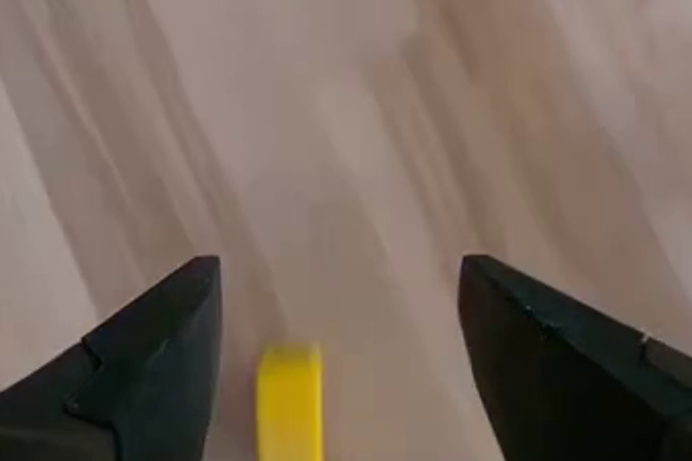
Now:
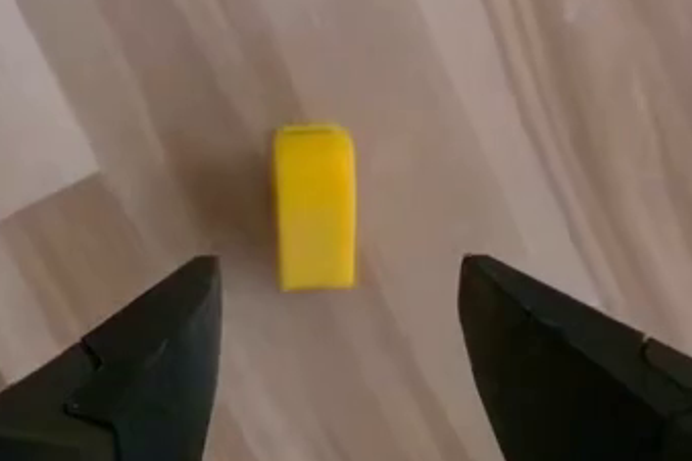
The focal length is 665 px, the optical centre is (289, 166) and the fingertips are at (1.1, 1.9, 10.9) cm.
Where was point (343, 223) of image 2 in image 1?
[313, 430]
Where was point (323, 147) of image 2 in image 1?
[299, 359]
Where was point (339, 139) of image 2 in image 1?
[313, 352]
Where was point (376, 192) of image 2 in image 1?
[346, 403]
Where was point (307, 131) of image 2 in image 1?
[287, 346]
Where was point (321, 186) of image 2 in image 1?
[296, 396]
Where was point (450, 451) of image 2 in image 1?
out of view
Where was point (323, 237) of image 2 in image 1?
[296, 442]
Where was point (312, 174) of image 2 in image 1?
[289, 384]
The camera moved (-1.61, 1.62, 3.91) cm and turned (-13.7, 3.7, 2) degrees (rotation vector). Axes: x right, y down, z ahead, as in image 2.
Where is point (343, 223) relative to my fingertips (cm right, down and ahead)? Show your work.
Match in image 1: (313, 430)
Lens distortion: small
With the camera's turn undone = (313, 430) rotated by (13.7, -3.7, -2) degrees = (276, 259)
Parallax in x = 276 − 343 = -67 px
Pixels from centre = 276 − 289 = -13 px
Depth = (focal length × move right − pixels from centre × move ahead) ÷ parallax = (665 × (-1.61) − (-13) × 3.91) ÷ (-67) = (-1070.65 − (-50.83)) ÷ (-67) = -1019.82 ÷ (-67) = 15.2 cm
Right of the camera = (x − centre x) × depth ÷ focal length = (343 − 289) × 15.2 ÷ 665 = 1.2 cm
Down from the camera = (y − centre y) × depth ÷ focal length = (223 − 166) × 15.2 ÷ 665 = 1.3 cm
Offset = (right, down, depth) − fingertips = (1.2, 1.3, 15.2) − (1.1, 1.9, 10.9) = (0.1, -0.6, 4.3) cm
If I closed now, would that point be between the fingertips? no
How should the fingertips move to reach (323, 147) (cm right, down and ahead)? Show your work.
Match in image 1: (299, 359)
Lens distortion: small
With the camera's turn undone = (299, 359) rotated by (13.7, -3.7, -2) degrees = (260, 195)
Parallax in x = 260 − 323 = -63 px
Pixels from centre = 260 − 289 = -29 px
Depth = (focal length × move right − pixels from centre × move ahead) ÷ parallax = (665 × (-1.61) − (-29) × 3.91) ÷ (-63) = (-1070.65 − (-113.39)) ÷ (-63) = -957.26 ÷ (-63) = 15.2 cm
Right of the camera = (x − centre x) × depth ÷ focal length = (323 − 289) × 15.2 ÷ 665 = 0.8 cm
Down from the camera = (y − centre y) × depth ÷ focal length = (147 − 166) × 15.2 ÷ 665 = -0.4 cm
Offset = (right, down, depth) − fingertips = (0.8, -0.4, 15.2) − (1.1, 1.9, 10.9) = (-0.3, -2.3, 4.3) cm
If I closed now, would that point be between the fingertips? no
